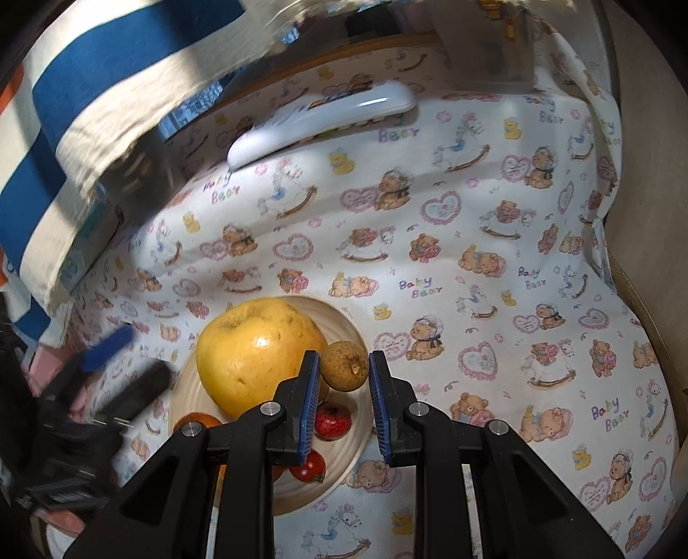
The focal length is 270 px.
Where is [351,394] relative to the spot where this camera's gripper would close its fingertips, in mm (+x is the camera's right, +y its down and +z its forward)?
(4, 36, 43)

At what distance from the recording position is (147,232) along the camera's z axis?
199 millimetres

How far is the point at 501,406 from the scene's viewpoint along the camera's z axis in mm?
139

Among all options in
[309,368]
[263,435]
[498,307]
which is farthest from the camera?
[498,307]

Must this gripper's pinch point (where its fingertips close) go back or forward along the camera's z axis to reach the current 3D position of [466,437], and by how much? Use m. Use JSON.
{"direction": "back", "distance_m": 0.062}

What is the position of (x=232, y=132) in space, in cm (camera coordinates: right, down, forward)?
(-12.4, -17.6, 23.7)

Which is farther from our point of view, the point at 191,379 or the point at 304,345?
the point at 191,379

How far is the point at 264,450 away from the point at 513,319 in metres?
0.224

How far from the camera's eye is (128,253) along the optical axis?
0.687ft

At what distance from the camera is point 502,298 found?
0.220m

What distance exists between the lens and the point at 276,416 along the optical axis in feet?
0.247

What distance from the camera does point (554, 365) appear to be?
0.477ft

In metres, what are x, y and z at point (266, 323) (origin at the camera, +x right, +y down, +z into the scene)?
(-0.044, 0.019, 0.144)

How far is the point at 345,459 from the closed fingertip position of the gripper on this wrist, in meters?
0.070

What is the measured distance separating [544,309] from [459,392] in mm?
131

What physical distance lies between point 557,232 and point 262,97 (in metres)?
0.340

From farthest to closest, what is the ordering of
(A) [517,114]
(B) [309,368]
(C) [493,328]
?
(C) [493,328]
(A) [517,114]
(B) [309,368]

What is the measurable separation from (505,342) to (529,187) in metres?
0.130

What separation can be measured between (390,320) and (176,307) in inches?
9.82

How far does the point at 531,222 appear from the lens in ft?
0.614

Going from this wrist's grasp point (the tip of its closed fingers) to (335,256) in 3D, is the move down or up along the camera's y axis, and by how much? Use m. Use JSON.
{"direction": "up", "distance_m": 0.067}

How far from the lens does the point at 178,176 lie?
22.3cm

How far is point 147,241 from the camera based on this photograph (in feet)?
0.659

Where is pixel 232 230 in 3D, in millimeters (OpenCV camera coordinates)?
(-90, -49, 197)

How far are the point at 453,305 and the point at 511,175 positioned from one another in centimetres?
11.9

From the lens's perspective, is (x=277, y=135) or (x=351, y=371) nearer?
(x=351, y=371)

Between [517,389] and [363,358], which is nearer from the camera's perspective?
[363,358]
